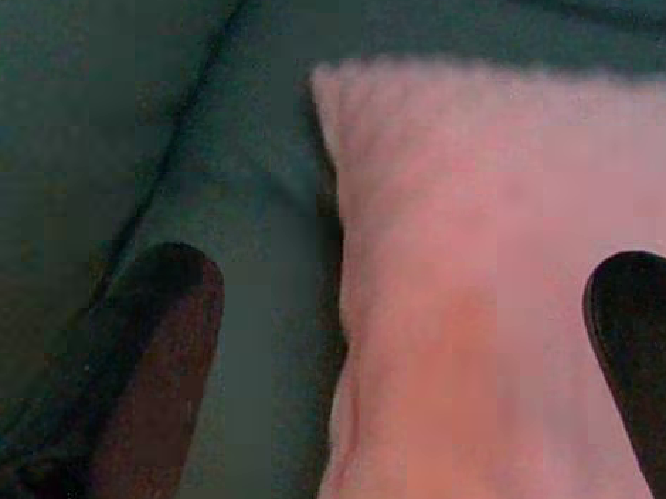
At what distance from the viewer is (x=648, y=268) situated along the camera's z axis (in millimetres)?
88

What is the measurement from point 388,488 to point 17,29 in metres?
0.169

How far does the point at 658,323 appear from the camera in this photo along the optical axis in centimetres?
8.1

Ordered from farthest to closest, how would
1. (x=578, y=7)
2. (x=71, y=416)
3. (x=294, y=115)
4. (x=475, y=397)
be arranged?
(x=578, y=7) → (x=294, y=115) → (x=475, y=397) → (x=71, y=416)

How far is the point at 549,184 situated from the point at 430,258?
50 millimetres

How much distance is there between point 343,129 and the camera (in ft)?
0.811

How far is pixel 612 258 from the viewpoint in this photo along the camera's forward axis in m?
0.094

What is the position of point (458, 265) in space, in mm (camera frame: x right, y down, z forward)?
(39, 5, 177)

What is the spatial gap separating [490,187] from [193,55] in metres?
0.163

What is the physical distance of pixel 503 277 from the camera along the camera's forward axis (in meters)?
0.171

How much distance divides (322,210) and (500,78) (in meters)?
0.092

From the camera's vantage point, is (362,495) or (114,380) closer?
(114,380)

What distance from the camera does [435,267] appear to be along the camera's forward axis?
0.588 feet

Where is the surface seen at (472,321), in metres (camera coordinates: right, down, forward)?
(0.040, 0.021, 0.165)

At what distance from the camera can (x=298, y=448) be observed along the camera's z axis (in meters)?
0.195

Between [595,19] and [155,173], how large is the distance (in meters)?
0.313

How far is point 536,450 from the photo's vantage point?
0.139 m

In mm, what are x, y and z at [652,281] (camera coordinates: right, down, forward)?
(49, 5, 86)

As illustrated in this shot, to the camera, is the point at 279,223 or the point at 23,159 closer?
the point at 23,159

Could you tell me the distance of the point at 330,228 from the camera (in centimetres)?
24.9

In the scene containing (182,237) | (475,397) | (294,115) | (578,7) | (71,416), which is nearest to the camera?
(71,416)

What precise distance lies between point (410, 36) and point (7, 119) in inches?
9.12

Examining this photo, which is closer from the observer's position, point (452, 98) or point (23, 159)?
point (23, 159)
